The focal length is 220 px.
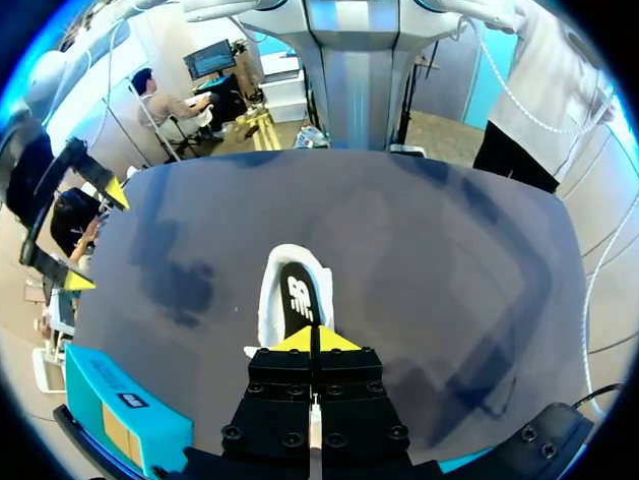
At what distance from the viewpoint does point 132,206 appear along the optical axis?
0.519 metres

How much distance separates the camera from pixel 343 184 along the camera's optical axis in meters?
0.438

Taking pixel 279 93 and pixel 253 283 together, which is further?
pixel 279 93

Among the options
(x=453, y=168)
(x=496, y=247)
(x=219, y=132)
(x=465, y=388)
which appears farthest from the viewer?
(x=219, y=132)

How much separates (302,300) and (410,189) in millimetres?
318

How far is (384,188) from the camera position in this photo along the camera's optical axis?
1.387ft

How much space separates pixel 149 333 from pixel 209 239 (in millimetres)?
256

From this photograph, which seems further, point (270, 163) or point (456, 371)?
point (270, 163)

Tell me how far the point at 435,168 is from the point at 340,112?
0.426 meters

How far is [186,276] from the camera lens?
377 millimetres

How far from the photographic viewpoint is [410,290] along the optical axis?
1.054ft

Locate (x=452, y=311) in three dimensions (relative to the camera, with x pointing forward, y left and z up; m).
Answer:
(0.293, -0.222, -0.117)

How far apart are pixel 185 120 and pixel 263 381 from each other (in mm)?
2063

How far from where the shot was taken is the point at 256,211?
43.0 centimetres

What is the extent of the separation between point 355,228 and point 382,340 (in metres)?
0.199

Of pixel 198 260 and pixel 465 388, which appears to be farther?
pixel 198 260

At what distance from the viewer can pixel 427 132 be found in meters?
1.681

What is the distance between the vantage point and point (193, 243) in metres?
0.412

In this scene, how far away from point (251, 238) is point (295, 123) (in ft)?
6.209

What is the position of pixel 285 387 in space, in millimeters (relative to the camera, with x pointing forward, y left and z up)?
(66, 12, -55)

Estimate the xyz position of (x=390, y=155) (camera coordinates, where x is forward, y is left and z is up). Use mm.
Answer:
(470, -171, 204)

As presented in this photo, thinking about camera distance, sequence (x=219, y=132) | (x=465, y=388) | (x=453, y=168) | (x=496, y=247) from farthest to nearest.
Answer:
(x=219, y=132) → (x=453, y=168) → (x=496, y=247) → (x=465, y=388)

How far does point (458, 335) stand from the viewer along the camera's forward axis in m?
0.273
